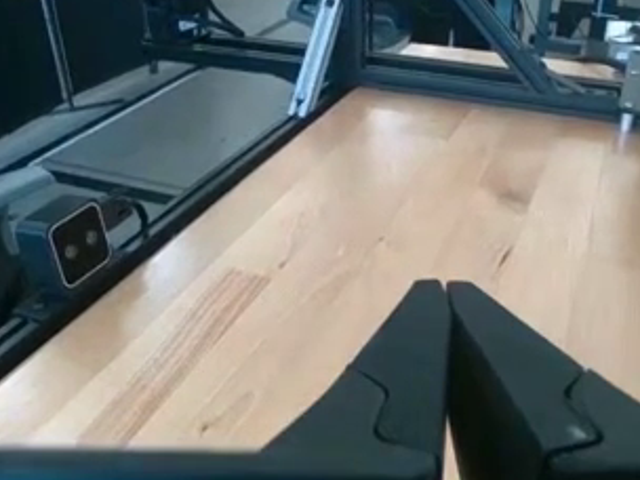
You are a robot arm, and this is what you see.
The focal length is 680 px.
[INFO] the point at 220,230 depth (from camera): 0.569 metres.
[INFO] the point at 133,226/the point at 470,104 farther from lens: The point at 470,104.
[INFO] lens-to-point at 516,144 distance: 0.714 metres.
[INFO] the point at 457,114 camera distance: 0.797 metres.
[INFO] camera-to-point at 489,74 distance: 0.848 metres.
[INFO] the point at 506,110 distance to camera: 0.802 metres.
